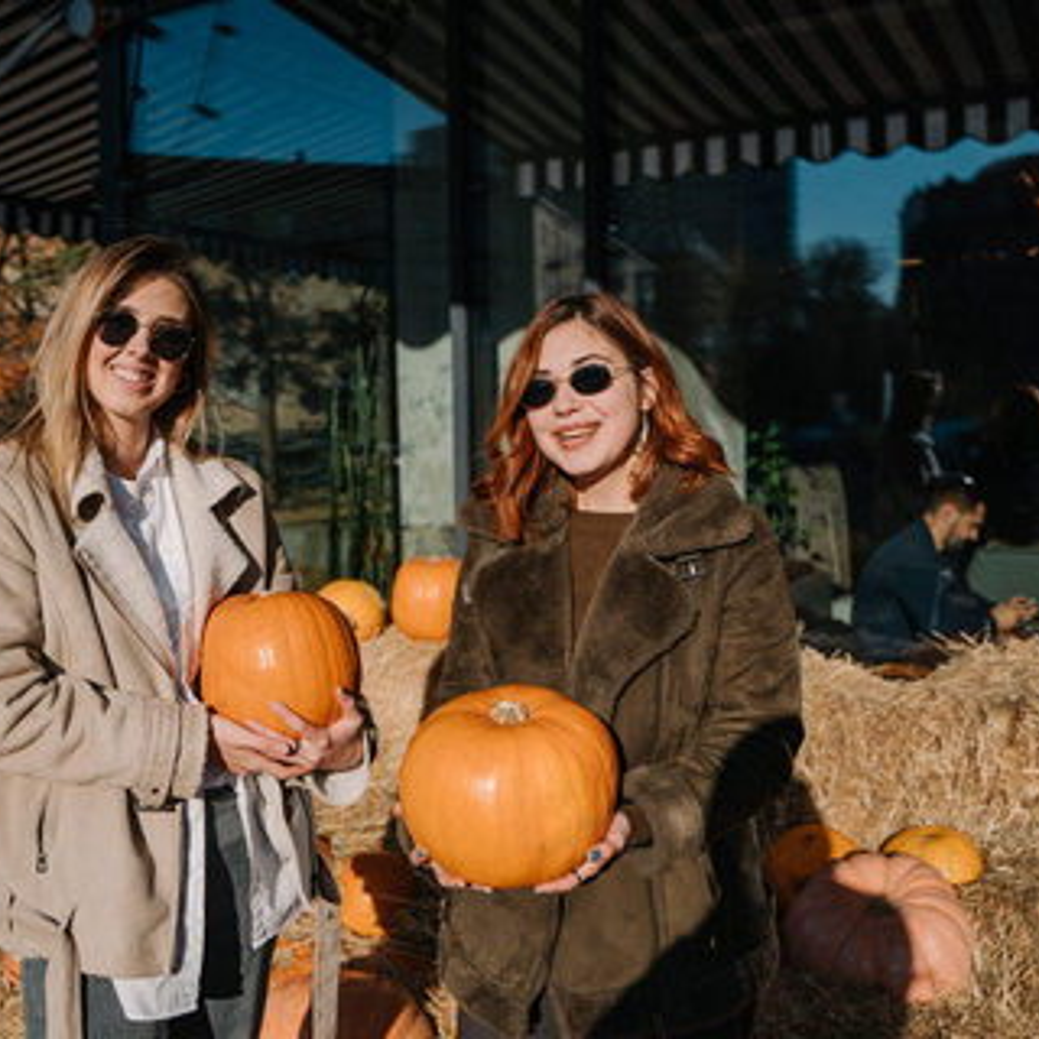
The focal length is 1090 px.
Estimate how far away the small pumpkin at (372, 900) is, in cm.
357.5
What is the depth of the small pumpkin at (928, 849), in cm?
353.8
